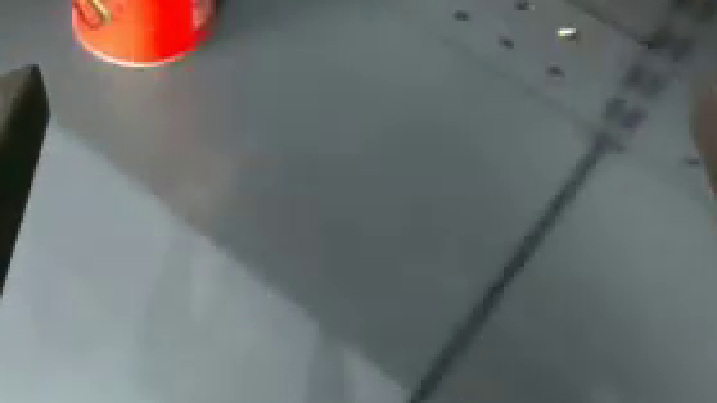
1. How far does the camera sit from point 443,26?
41.2 cm.
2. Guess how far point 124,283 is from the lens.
Roughly 33.2 cm.
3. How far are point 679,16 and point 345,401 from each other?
Around 19.6 cm, point to point.
